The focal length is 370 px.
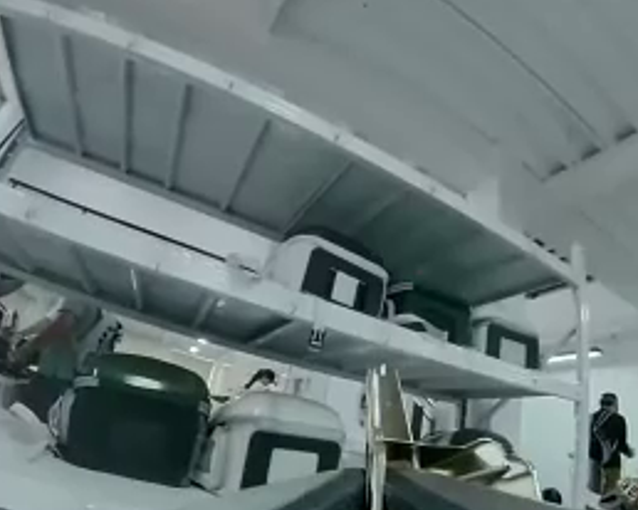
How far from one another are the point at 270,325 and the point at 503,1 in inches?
63.85

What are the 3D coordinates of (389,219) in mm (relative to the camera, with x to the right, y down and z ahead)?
(218, -114, 1144)

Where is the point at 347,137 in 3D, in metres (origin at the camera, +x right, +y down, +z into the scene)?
(0.065, -0.284, 0.878)

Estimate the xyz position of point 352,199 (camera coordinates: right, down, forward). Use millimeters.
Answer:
(97, -167, 1098)

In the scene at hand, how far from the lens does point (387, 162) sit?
914 mm

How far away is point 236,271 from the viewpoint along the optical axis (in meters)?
0.659

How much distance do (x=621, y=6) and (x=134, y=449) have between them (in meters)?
2.243

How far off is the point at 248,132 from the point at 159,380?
2.055 ft

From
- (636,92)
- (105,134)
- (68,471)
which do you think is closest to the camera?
(68,471)

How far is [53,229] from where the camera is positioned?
0.551m

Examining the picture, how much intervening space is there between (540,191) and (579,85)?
81.2cm

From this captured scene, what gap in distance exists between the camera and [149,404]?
0.704 meters

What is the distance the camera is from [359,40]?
67.19 inches

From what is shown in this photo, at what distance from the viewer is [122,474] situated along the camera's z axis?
25.20 inches

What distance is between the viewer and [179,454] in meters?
0.700

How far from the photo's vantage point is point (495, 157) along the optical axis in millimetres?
2025

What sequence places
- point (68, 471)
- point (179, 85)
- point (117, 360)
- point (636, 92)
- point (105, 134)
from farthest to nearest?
1. point (636, 92)
2. point (105, 134)
3. point (179, 85)
4. point (117, 360)
5. point (68, 471)

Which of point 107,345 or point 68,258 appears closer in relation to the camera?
point 68,258

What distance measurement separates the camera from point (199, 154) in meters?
1.069

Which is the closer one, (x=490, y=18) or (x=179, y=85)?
(x=179, y=85)

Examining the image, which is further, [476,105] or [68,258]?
[476,105]

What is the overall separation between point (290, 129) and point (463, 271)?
0.847m

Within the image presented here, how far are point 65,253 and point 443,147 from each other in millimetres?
1814
